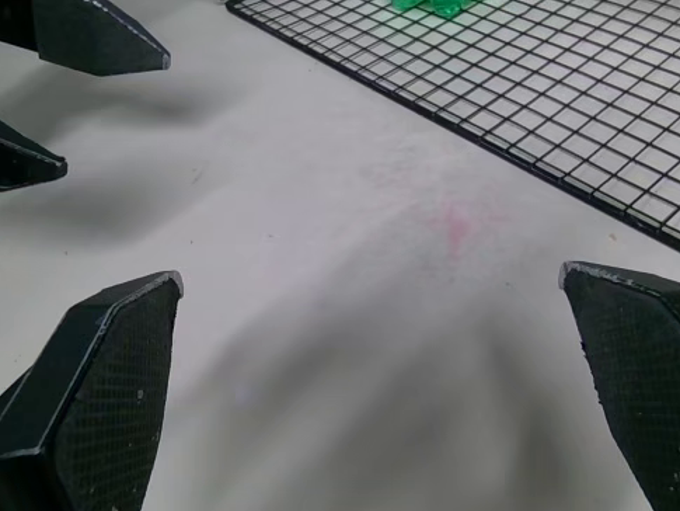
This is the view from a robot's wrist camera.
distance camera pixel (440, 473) about 14.4 centimetres
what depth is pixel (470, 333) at about 17.2 centimetres
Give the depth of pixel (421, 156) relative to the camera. about 22.7 centimetres
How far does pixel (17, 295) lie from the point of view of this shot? about 19.5 centimetres
